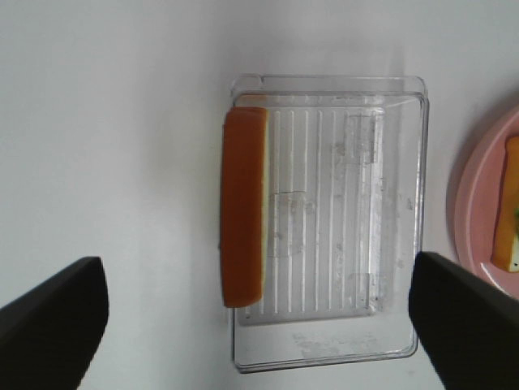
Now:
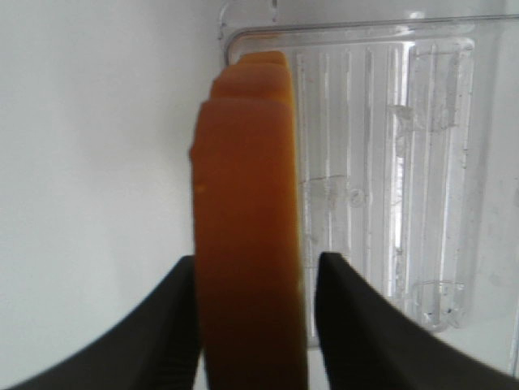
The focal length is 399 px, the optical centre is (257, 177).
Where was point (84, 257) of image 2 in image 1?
[121, 237]
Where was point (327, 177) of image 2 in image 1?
[290, 192]
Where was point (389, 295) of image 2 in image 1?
[332, 282]
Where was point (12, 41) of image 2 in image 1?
[98, 89]
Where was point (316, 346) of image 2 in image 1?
[280, 319]
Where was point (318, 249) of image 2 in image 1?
[282, 243]
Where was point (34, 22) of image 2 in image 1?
[113, 79]
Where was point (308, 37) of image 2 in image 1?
[281, 100]
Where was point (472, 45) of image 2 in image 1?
[383, 112]
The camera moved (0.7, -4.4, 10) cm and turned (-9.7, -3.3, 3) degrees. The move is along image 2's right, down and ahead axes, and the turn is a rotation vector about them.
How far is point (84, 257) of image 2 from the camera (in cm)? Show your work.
Match in image 1: (121, 237)
Lens distortion: small
With the camera's turn undone = (121, 237) rotated by (9.7, 3.3, -3) degrees = (149, 175)
Shift in y = 175 - 257 = -82 px
Pixels from centre = 175 - 177 = -2 px
Depth = (focal length · move down - pixels from centre · move ahead) / shift = (399 · (-4.4) - (-2) · 10) / (-82) = (-1755.6 - (-20)) / (-82) = -1735.6 / (-82) = 21.2 cm
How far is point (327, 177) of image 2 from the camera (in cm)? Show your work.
Match in image 1: (290, 192)
Lens distortion: small
With the camera's turn undone = (290, 192) rotated by (9.7, 3.3, -3) degrees = (313, 122)
Shift in y = 122 - 177 = -55 px
Pixels from centre = 122 - 177 = -55 px
Depth = (focal length · move down - pixels from centre · move ahead) / shift = (399 · (-4.4) - (-55) · 10) / (-55) = (-1755.6 - (-550)) / (-55) = -1205.6 / (-55) = 21.9 cm
